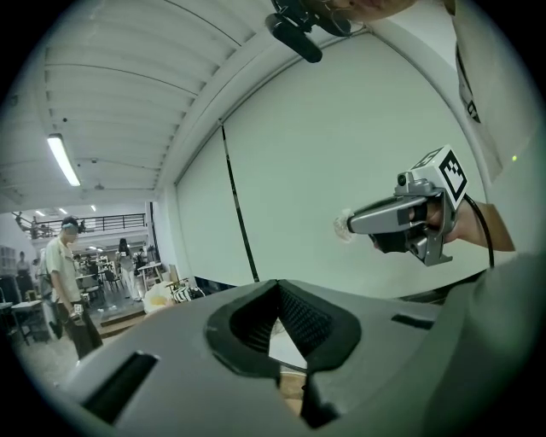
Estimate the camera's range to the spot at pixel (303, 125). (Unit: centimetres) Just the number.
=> 77.9
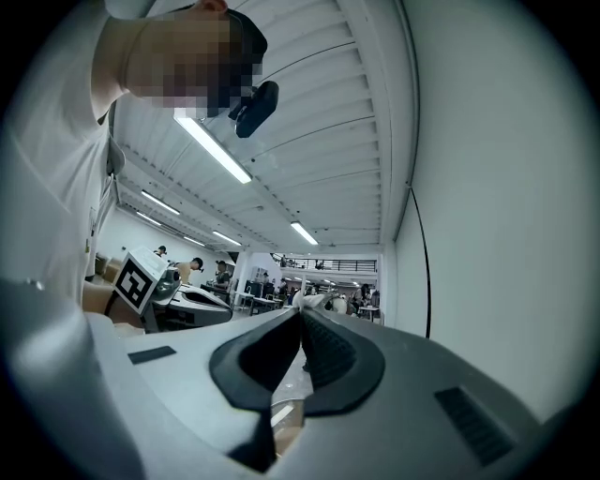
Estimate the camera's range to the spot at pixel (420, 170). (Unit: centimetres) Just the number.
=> 100.9
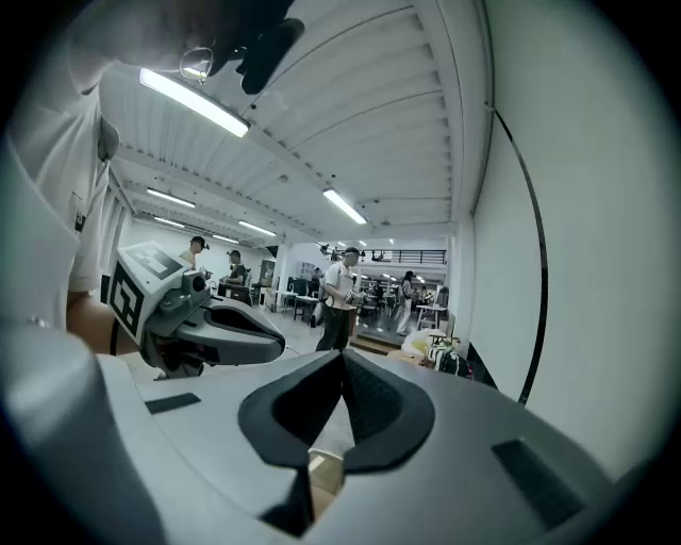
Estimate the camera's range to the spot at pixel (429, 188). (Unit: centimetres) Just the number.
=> 214.2
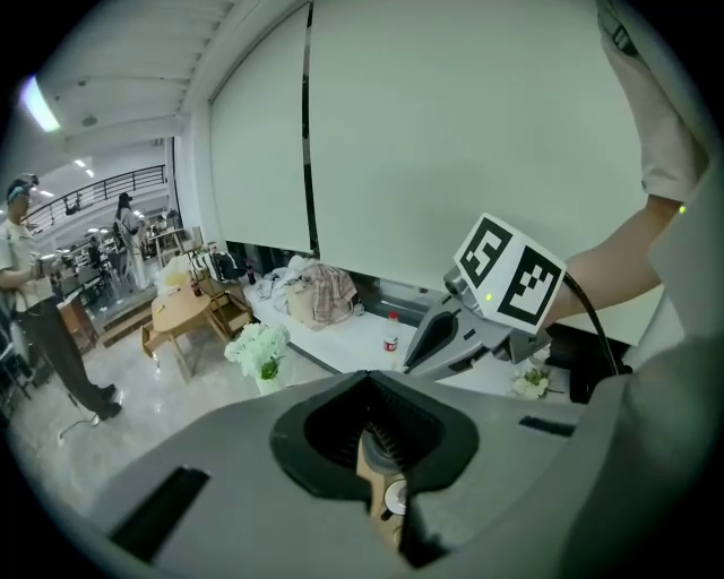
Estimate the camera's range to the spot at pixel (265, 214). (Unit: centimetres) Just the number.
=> 107.1
